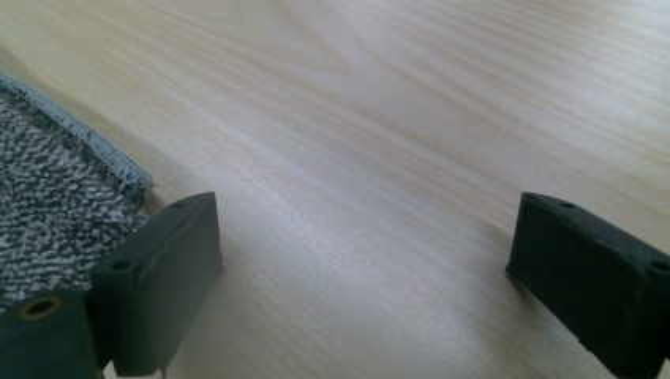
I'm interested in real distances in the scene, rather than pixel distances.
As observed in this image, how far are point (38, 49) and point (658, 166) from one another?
240mm

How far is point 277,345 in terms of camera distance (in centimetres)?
9.0

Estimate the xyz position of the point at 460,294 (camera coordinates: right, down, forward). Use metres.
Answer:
(0.035, 0.029, 0.095)

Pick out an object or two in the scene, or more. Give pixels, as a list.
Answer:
- grey cloth (56, 196)

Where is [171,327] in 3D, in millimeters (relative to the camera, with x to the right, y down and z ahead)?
(-30, 26, 63)

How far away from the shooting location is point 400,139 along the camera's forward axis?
120mm

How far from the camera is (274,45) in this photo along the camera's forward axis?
0.144 m

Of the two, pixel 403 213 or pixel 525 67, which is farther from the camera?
pixel 525 67

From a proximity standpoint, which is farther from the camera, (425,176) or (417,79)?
(417,79)

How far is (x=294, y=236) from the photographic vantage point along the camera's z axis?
0.340ft

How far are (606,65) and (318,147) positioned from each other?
0.395 ft

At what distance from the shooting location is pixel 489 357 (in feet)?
0.287

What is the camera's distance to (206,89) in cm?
13.2

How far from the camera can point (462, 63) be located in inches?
5.40

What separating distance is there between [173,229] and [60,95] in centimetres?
10.9

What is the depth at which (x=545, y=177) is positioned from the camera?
11.2 cm

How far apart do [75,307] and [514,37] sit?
0.555 ft
